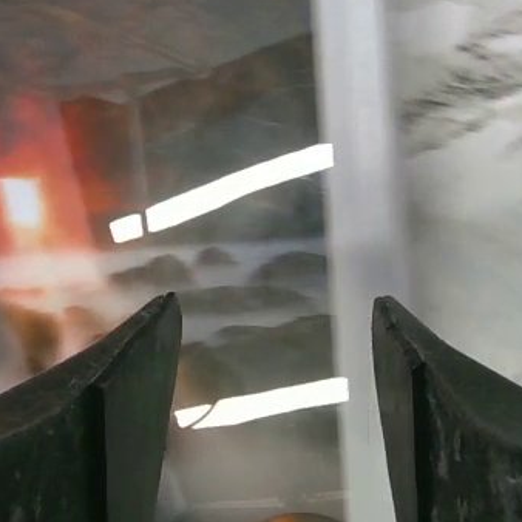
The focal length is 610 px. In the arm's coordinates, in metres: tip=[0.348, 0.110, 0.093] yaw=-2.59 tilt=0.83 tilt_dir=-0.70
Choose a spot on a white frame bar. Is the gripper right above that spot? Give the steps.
White frame bar: at (366, 229)
Spot straight below the gripper: (352, 267)
Error right in the image ≈ 0.005 m
Error up in the image ≈ 0.014 m
Image right, in the arm's axes = (cos(yaw), sin(yaw)) = (cos(-2.59), sin(-2.59)) = (-0.852, -0.524)
Image up, in the arm's axes = (-sin(yaw), cos(yaw)) = (0.524, -0.852)
Move = error right * image right + error up * image up = 0.005 * (-0.852, -0.524) + 0.014 * (0.524, -0.852) = (0.003, -0.015) m
New position = tip + move = (0.348, 0.110) + (0.003, -0.015) = (0.351, 0.095) m
Length of the move = sqrt(0.003^2 + (-0.015)^2) = 0.015 m
Lined up (within 0.02 m)? 0.015 < 0.02, so yes
